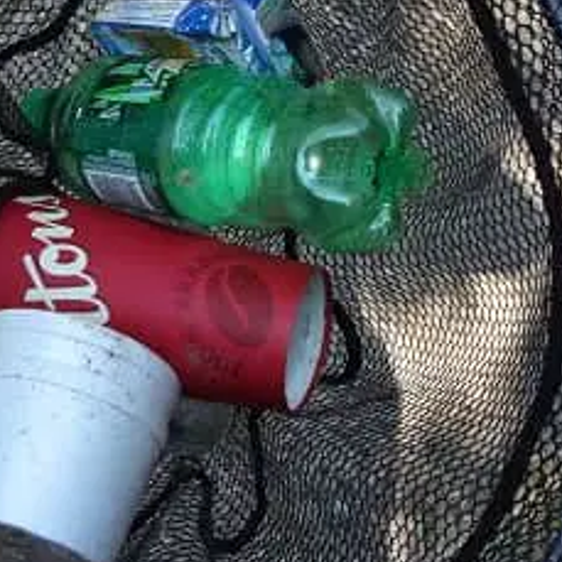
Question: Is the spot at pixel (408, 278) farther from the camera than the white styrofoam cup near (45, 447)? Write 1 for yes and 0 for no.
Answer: 1

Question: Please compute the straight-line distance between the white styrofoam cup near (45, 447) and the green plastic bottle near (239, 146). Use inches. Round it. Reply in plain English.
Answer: A straight line from the white styrofoam cup near (45, 447) to the green plastic bottle near (239, 146) would be 7 inches long.

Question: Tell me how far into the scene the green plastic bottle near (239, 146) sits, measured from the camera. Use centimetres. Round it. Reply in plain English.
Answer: In this image, the depth of the green plastic bottle near (239, 146) is roughly 109 centimetres.

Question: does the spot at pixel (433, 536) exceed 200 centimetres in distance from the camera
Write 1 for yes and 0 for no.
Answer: 0

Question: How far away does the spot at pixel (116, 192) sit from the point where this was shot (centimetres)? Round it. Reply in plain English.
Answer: Measured from the camera, the spot at pixel (116, 192) is 112 centimetres away.

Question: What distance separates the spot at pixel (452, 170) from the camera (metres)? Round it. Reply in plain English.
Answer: The distance between the lens and the spot at pixel (452, 170) is 1.16 metres.

